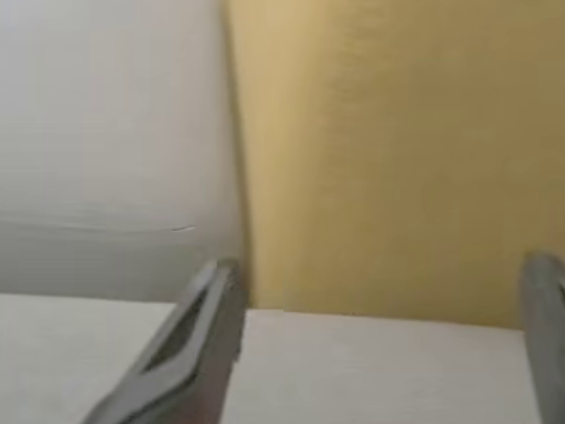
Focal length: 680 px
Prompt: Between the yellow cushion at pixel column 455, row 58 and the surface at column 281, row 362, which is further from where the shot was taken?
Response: yellow cushion at pixel column 455, row 58

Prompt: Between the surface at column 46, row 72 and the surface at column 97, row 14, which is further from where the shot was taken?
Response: surface at column 97, row 14

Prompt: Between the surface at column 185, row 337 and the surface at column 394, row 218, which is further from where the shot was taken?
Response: surface at column 394, row 218

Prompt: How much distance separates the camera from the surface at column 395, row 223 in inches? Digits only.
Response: 19.1

